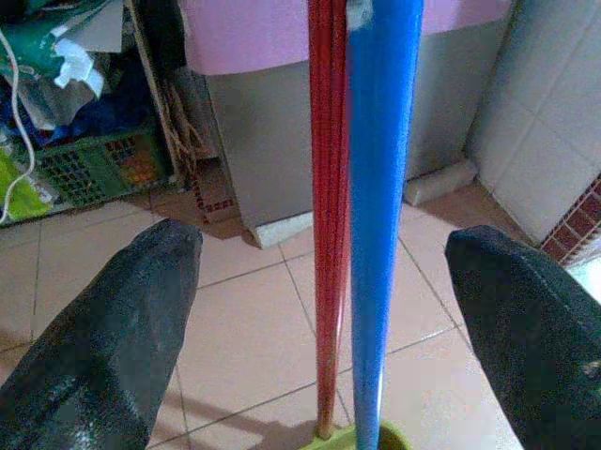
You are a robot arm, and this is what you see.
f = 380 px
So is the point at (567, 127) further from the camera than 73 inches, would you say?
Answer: No
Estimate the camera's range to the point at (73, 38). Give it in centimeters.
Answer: 63.9 centimeters
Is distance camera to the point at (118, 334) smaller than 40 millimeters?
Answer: No
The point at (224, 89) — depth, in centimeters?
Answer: 60.0 centimeters
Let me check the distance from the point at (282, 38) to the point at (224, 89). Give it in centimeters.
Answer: 11.8 centimeters
